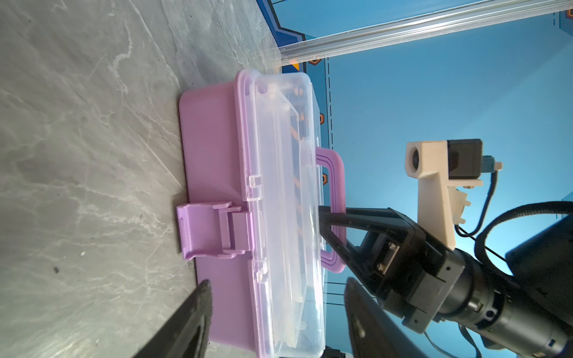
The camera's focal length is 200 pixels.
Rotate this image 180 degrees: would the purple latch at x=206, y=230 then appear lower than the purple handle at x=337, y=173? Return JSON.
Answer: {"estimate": "no"}
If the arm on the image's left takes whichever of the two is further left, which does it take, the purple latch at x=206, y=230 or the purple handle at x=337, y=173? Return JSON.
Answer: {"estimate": "the purple latch"}
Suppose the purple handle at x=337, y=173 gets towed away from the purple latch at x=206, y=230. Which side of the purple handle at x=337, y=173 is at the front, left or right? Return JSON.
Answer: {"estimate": "right"}
